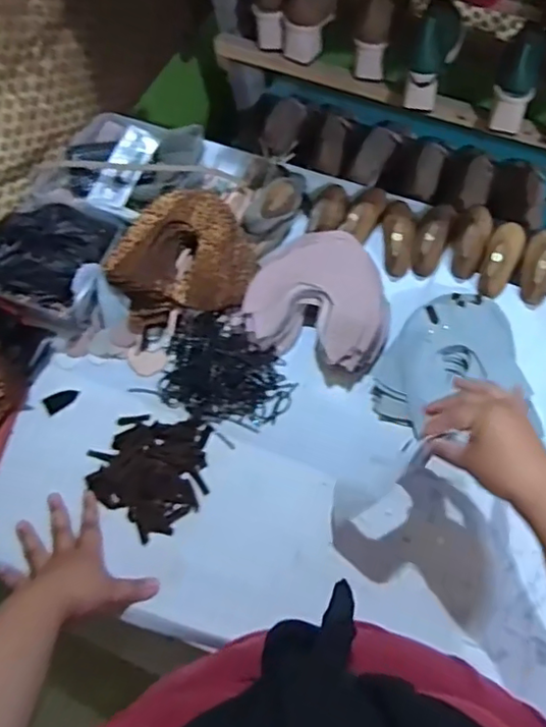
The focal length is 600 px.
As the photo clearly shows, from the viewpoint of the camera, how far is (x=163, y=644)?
2.327 feet

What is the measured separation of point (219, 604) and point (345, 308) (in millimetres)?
387

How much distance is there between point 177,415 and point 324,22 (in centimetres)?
63.9

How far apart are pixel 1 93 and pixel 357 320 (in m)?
0.580

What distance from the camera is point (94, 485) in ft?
2.529

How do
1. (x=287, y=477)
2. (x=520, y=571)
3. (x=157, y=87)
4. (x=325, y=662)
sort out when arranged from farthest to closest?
(x=157, y=87) → (x=287, y=477) → (x=520, y=571) → (x=325, y=662)

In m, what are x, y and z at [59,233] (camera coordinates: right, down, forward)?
(-0.281, -0.182, 0.859)

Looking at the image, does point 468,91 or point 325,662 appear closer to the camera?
point 325,662

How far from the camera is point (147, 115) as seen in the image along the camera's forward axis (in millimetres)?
1280

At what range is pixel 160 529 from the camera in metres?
0.739

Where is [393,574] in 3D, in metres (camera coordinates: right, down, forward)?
(0.142, 0.236, 0.682)

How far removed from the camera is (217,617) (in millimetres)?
712

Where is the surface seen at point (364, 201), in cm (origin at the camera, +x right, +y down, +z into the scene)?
(14.9, -26.2, 91.8)

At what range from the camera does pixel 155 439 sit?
30.95 inches

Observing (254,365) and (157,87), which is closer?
(254,365)

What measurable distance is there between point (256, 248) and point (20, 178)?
1.268 ft

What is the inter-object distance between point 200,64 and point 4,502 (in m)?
1.011

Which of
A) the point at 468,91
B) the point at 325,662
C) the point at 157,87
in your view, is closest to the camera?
the point at 325,662

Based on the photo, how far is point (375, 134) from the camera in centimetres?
105.2

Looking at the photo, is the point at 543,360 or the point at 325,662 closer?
the point at 325,662

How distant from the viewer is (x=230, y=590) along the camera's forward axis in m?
0.723

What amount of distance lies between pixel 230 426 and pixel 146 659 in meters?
0.267

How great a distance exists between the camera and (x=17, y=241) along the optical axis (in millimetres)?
829
